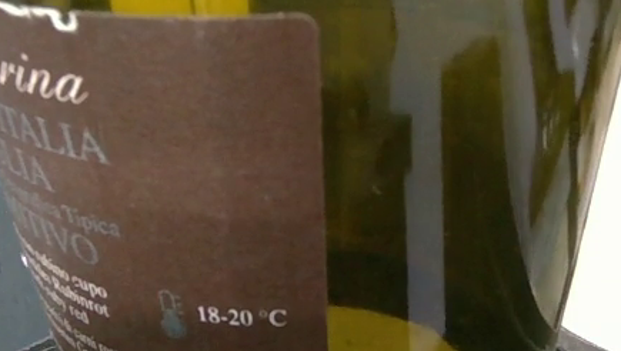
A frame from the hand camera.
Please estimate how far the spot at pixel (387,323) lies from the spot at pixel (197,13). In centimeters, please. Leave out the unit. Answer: 3.4
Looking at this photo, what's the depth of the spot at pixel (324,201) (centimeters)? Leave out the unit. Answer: 5.2
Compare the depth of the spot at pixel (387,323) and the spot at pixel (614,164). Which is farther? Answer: spot at pixel (614,164)
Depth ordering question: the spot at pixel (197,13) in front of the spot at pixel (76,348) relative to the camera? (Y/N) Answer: Y.
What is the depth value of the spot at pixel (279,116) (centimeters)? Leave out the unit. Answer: 4.9
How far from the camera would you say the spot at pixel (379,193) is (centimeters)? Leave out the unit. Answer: 5.4
